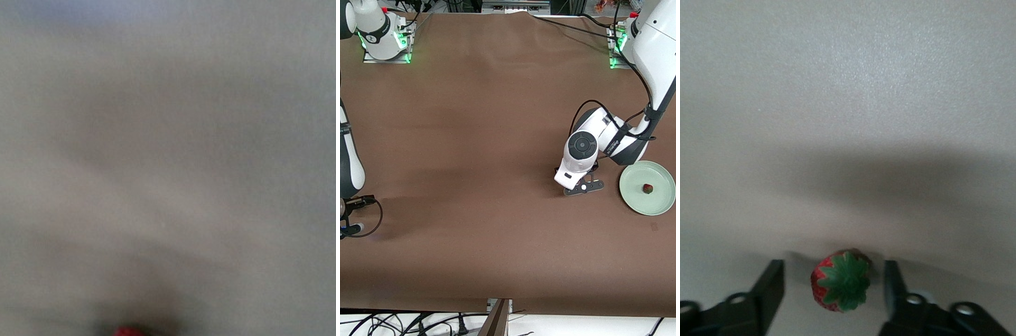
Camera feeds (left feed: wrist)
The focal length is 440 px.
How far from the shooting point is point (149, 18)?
126 millimetres

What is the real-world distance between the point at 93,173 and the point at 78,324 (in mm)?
62

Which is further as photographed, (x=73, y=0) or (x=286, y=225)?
(x=286, y=225)

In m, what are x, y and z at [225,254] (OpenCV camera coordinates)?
(0.020, 0.030, 0.150)

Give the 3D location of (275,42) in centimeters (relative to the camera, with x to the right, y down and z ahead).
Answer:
(3.0, -3.6, 12.9)

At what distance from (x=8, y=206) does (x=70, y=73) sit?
0.165ft

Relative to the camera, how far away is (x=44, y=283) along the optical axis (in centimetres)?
15.4

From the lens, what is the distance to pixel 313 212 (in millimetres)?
145

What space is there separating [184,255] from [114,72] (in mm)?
66

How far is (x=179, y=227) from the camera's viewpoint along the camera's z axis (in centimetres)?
14.7

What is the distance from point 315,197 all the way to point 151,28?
0.074 meters

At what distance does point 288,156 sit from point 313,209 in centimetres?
2.1

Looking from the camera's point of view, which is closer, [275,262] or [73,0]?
[73,0]

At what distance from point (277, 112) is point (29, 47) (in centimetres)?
7.7

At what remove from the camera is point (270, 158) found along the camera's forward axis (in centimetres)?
13.9

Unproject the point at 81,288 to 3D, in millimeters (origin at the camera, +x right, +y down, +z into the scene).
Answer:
(-32, 44, 155)

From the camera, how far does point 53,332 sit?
161mm

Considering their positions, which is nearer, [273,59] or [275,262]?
[273,59]

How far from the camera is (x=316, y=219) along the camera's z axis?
0.146 meters

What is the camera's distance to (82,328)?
0.527ft

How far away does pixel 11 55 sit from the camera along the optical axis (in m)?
0.129
